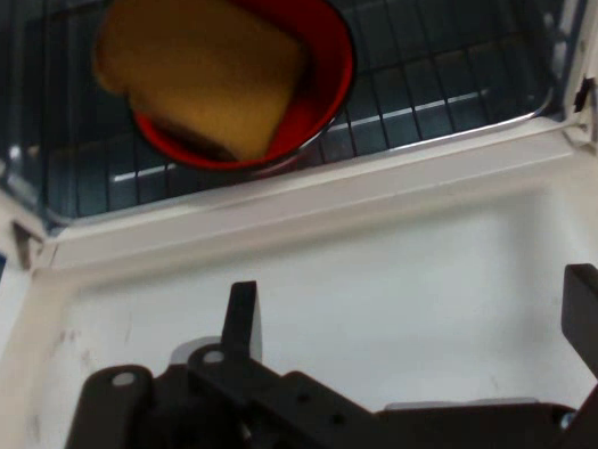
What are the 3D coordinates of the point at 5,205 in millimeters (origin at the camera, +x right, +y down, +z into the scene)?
(-207, -13, 490)

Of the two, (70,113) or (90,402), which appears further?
(70,113)

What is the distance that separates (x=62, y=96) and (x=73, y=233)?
0.440ft

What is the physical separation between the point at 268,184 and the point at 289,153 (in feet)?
0.10

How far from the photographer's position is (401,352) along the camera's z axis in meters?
0.47

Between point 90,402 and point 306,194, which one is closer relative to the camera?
point 90,402

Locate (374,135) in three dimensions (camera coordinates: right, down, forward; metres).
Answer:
(0.056, -0.066, 0.509)

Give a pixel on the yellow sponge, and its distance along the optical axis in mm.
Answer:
[199,62], 485 mm

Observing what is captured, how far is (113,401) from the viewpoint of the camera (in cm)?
12.4

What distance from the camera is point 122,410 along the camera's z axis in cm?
12.1

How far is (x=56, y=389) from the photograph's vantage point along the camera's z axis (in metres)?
0.50

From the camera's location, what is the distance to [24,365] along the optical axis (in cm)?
48.0

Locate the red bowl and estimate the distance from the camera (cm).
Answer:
[314,79], 52.0 cm

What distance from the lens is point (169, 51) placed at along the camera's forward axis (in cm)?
48.0

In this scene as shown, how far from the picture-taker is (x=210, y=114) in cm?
47.8

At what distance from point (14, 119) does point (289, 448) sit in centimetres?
47.8

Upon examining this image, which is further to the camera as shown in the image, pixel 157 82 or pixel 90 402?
pixel 157 82

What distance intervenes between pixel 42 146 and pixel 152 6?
14.7 cm

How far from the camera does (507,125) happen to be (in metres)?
0.47

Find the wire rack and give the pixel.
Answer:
(435,66)
